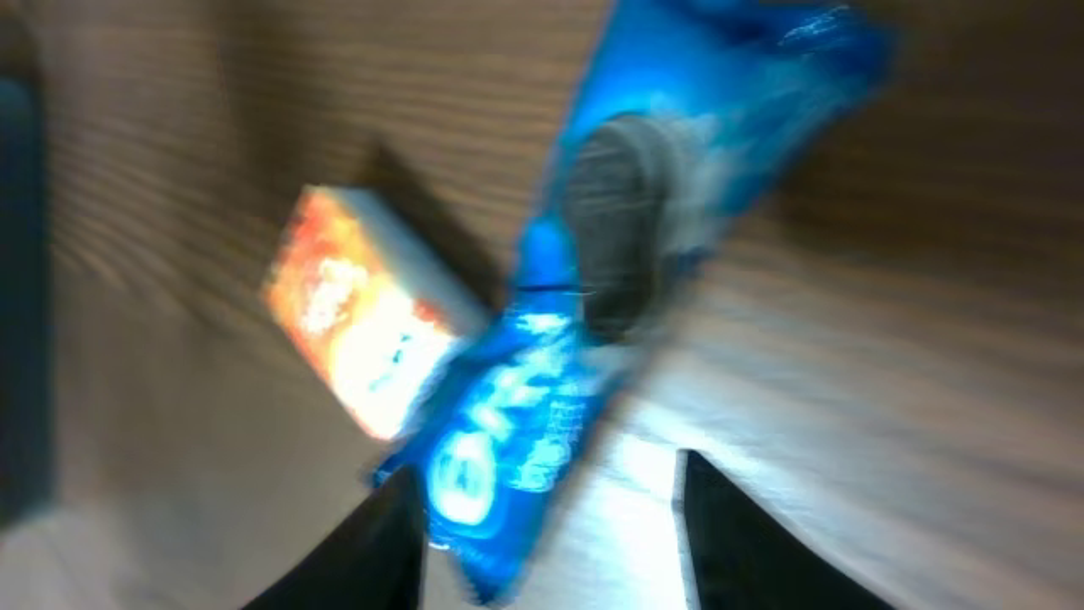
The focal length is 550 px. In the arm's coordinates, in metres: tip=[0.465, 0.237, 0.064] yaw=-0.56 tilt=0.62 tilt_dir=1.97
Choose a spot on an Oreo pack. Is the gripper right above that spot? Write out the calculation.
Oreo pack: pixel (510, 426)
Where the gripper would land: (664, 408)
Error right in the picture ~ -0.030 m
Error up in the picture ~ -0.001 m
Picture right, in the arm's axes = (cos(yaw), sin(yaw)) = (cos(-0.56), sin(-0.56)) = (0.847, -0.531)
Picture up, in the arm's axes = (-sin(yaw), cos(yaw)) = (0.531, 0.847)
Move = error right * picture right + error up * picture up = -0.030 * (0.847, -0.531) + (-0.001) * (0.531, 0.847) = (-0.026, 0.015) m
Target = tip + move = (0.465, 0.237) + (-0.026, 0.015) = (0.439, 0.252) m
Distance to move = sqrt((-0.026)**2 + 0.015**2) = 0.030 m
Lined up (within 0.02 m)? 0.030 >= 0.02, so no
